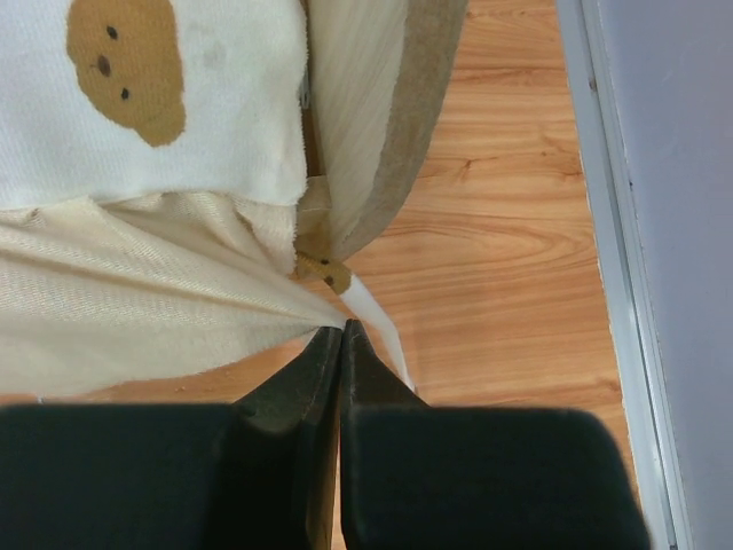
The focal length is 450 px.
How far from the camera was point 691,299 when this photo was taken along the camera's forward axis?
368 millimetres

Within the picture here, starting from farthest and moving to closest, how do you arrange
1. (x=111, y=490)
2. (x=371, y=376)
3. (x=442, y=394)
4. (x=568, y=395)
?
(x=568, y=395) > (x=442, y=394) > (x=371, y=376) > (x=111, y=490)

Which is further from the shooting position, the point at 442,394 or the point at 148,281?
the point at 442,394

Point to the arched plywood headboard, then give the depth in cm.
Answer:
[384,115], 10.6 cm

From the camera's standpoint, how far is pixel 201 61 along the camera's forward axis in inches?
4.94

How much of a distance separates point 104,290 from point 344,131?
3.42 inches

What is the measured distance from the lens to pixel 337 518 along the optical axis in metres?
0.067

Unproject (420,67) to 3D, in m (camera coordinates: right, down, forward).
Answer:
(0.012, -0.044, 0.094)

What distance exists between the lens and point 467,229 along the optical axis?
12.55 inches

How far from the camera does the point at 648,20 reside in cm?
37.9

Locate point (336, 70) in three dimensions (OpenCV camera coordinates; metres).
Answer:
(-0.008, -0.061, 0.135)

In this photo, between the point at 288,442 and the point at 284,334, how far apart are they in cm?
9.9

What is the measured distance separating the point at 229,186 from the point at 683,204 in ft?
1.253

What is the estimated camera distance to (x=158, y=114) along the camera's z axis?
12.7cm

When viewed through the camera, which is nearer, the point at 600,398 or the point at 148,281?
the point at 148,281

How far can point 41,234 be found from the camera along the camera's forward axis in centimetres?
12.9

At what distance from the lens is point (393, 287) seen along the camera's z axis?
298 mm

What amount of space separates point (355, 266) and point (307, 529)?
232mm
